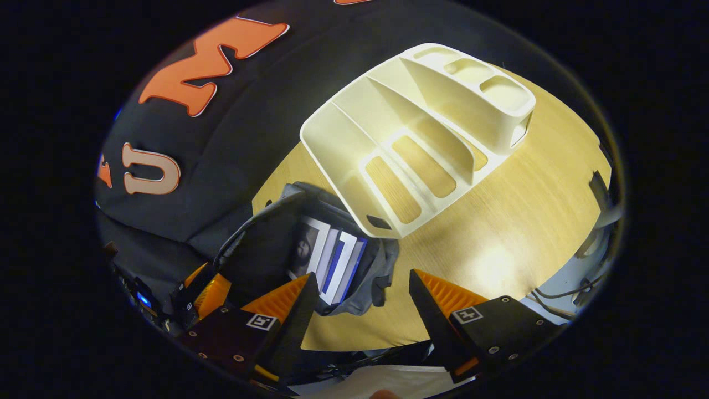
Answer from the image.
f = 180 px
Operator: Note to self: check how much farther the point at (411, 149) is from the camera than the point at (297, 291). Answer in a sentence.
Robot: The camera's distance to the point at (411, 149) is greater than its distance to the point at (297, 291) by 0.223 meters.
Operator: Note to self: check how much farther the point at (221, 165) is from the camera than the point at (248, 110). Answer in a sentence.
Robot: The camera's distance to the point at (221, 165) is greater than its distance to the point at (248, 110) by 0.096 meters.
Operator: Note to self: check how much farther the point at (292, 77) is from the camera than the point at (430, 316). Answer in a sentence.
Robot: The camera's distance to the point at (292, 77) is greater than its distance to the point at (430, 316) by 0.269 meters.
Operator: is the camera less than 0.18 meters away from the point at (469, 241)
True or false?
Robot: False
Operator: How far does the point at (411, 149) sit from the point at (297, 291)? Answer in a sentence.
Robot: The 3D distance between the point at (297, 291) and the point at (411, 149) comes to 0.332 meters.
